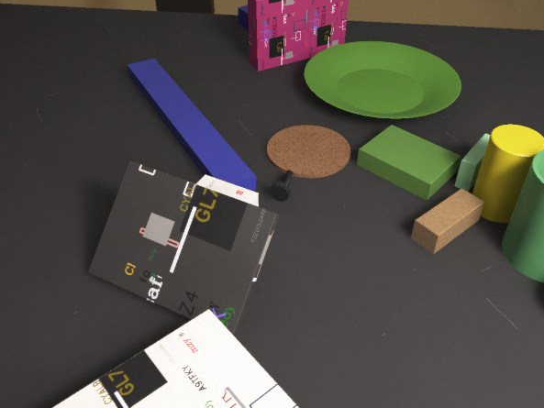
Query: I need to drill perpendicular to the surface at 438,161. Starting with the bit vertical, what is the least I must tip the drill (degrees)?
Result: 0
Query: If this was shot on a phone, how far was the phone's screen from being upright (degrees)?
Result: 42
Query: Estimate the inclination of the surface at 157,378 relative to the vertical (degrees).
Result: 90
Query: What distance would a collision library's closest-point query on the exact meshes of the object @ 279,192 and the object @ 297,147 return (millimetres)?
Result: 9
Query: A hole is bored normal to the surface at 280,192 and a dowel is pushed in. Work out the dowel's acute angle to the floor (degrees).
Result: 1
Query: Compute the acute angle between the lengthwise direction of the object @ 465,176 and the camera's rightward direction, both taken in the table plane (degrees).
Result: 51
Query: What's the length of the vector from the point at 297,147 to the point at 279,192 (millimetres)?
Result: 82
